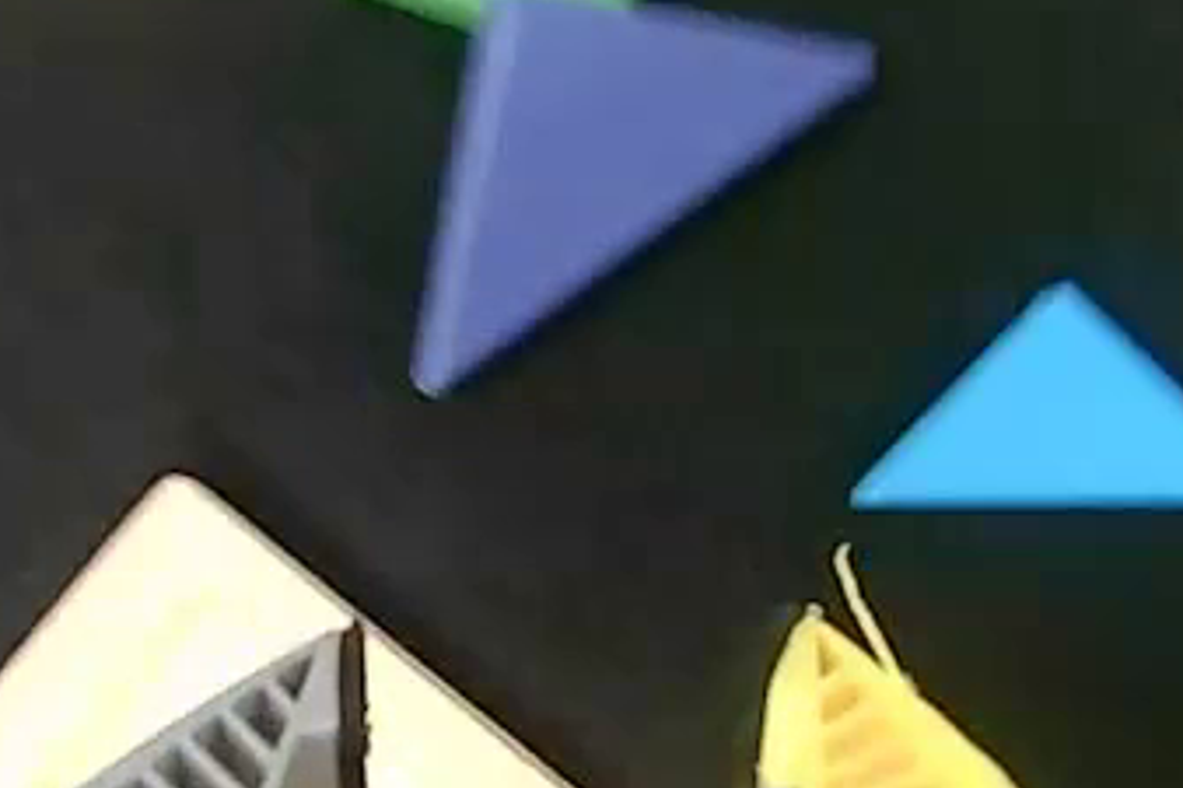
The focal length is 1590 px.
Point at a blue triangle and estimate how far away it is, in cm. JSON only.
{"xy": [607, 117], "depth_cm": 17.5}
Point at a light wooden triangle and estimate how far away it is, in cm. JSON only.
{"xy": [187, 600], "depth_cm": 17.8}
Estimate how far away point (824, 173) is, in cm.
18.0
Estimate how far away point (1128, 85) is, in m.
0.18
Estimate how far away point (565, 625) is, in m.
0.18
